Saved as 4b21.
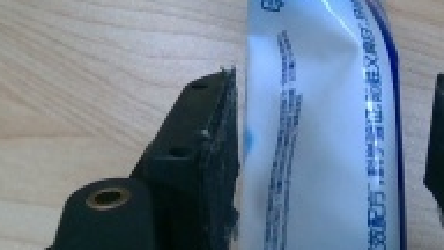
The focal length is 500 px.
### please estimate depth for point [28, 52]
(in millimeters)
roughly 173 mm

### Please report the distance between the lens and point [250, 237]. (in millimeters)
roughly 115 mm

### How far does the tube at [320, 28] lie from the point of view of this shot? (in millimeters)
roughly 115 mm

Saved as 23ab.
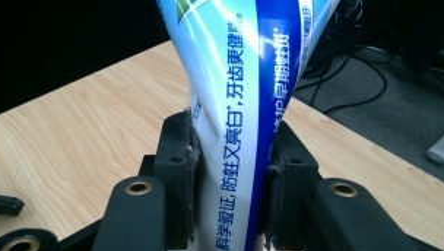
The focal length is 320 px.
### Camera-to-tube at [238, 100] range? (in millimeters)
roughly 77 mm

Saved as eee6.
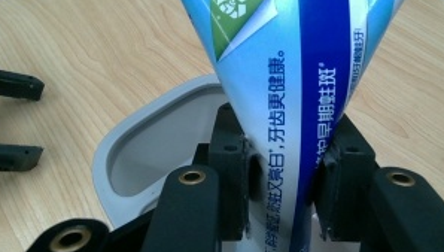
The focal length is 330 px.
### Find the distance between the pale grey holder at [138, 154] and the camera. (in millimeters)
roughly 149 mm

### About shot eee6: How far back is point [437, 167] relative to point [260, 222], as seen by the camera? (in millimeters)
roughly 139 mm

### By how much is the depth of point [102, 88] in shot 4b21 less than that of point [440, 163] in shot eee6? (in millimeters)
64 mm

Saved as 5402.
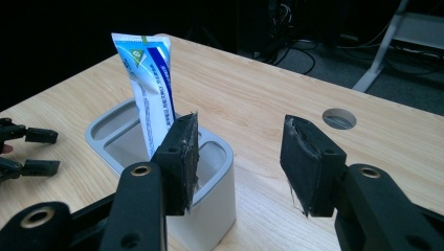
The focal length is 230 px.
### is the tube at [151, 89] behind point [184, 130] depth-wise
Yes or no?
yes

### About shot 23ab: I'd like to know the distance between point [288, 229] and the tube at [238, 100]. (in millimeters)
roughly 35 mm

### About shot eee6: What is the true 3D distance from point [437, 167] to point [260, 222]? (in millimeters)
roughly 204 mm

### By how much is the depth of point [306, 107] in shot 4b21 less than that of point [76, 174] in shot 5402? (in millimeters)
215 mm

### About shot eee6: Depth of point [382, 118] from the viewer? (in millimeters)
roughly 254 mm

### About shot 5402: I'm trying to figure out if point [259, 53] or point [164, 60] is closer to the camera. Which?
point [164, 60]

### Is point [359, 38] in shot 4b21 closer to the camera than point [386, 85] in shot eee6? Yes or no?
yes

